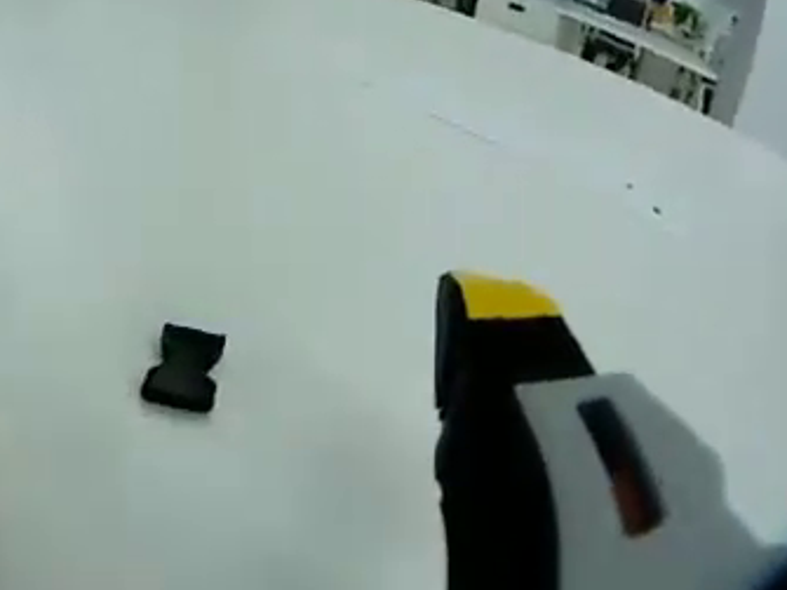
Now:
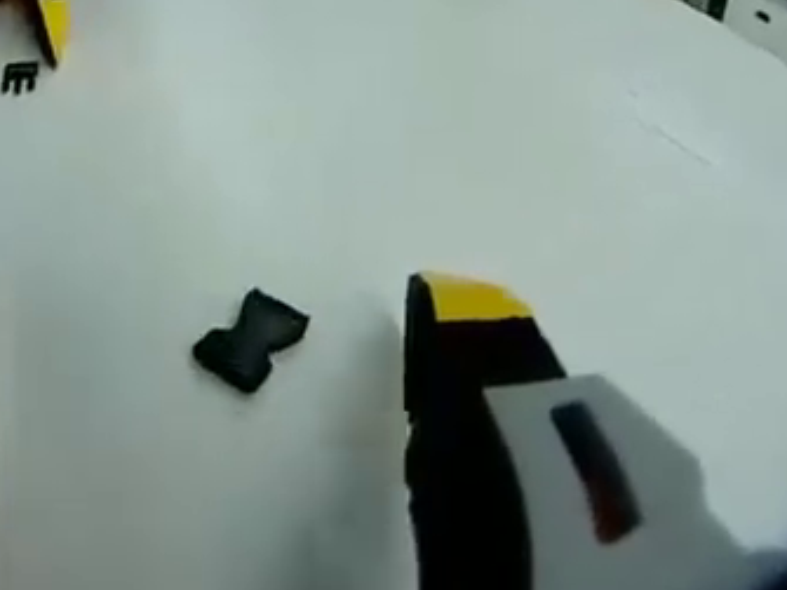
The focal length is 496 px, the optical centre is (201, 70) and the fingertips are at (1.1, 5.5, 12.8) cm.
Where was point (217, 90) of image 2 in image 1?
[39, 141]
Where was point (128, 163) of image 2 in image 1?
out of view
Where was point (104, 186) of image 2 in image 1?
out of view
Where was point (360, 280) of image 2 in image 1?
[251, 304]
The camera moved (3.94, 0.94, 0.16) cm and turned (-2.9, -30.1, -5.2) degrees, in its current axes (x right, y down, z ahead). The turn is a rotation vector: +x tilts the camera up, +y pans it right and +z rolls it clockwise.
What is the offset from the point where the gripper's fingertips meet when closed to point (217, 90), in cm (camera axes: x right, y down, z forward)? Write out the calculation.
Same point in image 1: (39, 141)
Lens distortion: too large to triangulate
Depth by eye ~ 25.8 cm
Right of the camera = (x - centre x) * depth / focal length = (217 - 201) * 25.8 / 496 = 0.8 cm
Down from the camera = (y - centre y) * depth / focal length = (90 - 70) * 25.8 / 496 = 1.0 cm
From the fingertips = (right, down, depth) - fingertips = (0.8, 1.0, 25.8) - (1.1, 5.5, 12.8) = (-0.3, -4.5, 13.0) cm
Between the fingers? no
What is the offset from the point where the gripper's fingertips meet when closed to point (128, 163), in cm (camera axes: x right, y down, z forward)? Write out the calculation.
Same point in image 1: out of view, so can't triangulate
Depth by eye ~ 20.1 cm
Right of the camera = (x - centre x) * depth / focal length = (128 - 201) * 20.1 / 496 = -3.0 cm
Down from the camera = (y - centre y) * depth / focal length = (163 - 70) * 20.1 / 496 = 3.8 cm
From the fingertips = (right, down, depth) - fingertips = (-3.0, 3.8, 20.1) - (1.1, 5.5, 12.8) = (-4.1, -1.7, 7.3) cm
Between the fingers? no
